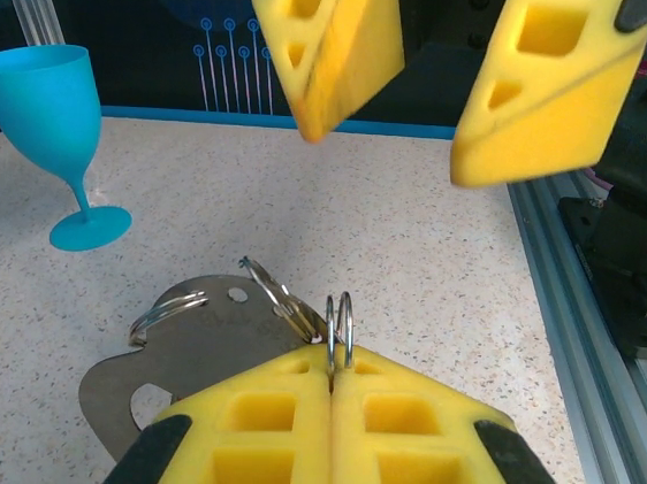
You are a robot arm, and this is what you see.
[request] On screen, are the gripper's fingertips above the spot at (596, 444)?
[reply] Yes
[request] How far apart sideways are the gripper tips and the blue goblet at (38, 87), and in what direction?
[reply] Left: 21.6 centimetres
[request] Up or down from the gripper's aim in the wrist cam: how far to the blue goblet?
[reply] Up: 0.3 centimetres
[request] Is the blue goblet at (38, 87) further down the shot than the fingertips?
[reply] No
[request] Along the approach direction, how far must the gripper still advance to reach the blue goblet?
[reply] Roughly 25.7 centimetres
